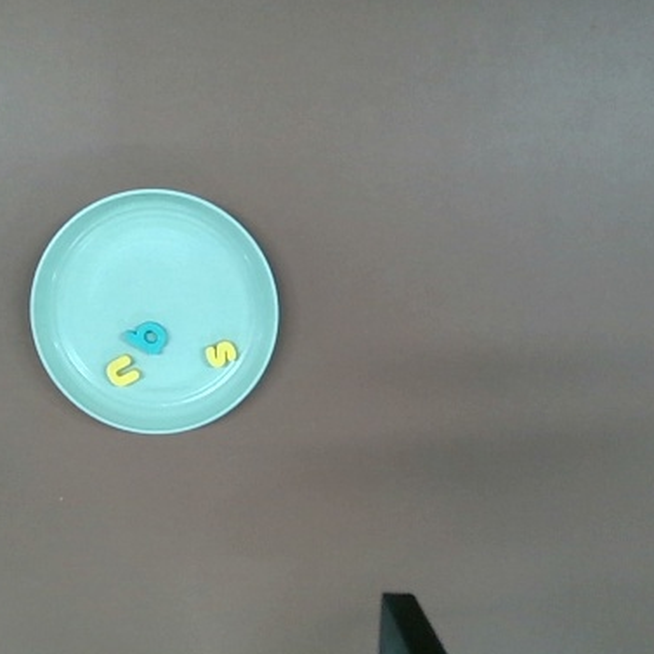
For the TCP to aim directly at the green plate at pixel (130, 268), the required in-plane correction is 6.9 cm left and 9.2 cm up.
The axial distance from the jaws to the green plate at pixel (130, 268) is 40.0 cm.
